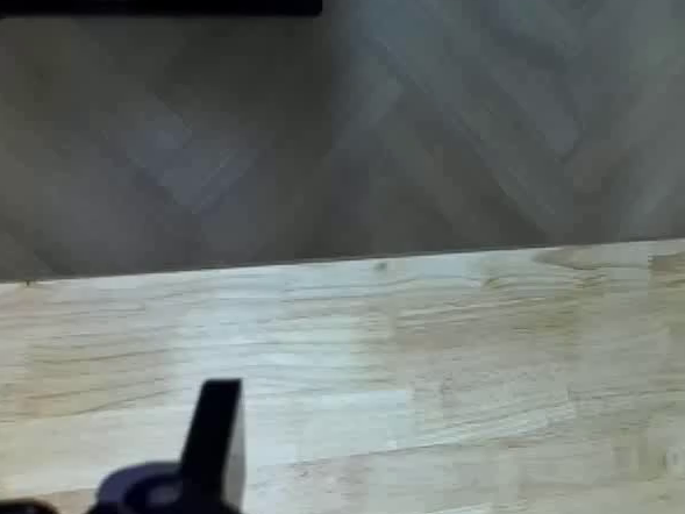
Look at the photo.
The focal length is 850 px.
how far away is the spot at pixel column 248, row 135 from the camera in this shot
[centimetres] 126.6 centimetres
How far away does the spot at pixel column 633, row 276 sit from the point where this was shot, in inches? 25.8 inches
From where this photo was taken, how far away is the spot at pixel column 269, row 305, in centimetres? 57.2 centimetres
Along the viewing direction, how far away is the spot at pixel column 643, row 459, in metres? 0.674 metres
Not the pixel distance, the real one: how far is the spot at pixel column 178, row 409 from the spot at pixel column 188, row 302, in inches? 2.8 inches
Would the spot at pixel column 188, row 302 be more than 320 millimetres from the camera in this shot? yes
